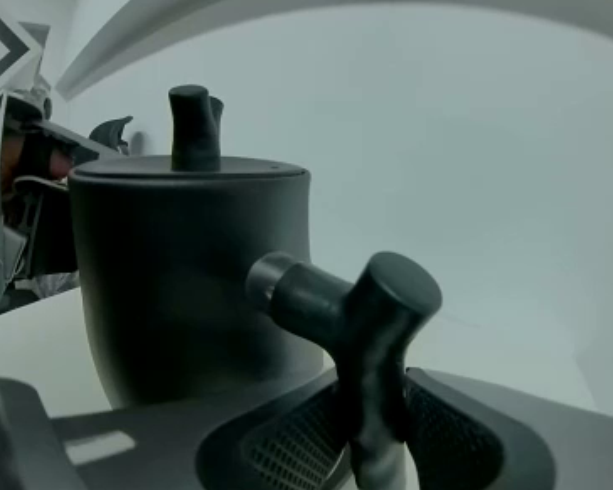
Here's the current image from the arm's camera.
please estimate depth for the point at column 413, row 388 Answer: around 8.5 cm
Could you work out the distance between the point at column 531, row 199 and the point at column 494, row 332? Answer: around 25.5 cm
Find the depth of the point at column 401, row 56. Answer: around 37.0 cm
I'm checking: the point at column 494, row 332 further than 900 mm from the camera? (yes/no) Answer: no
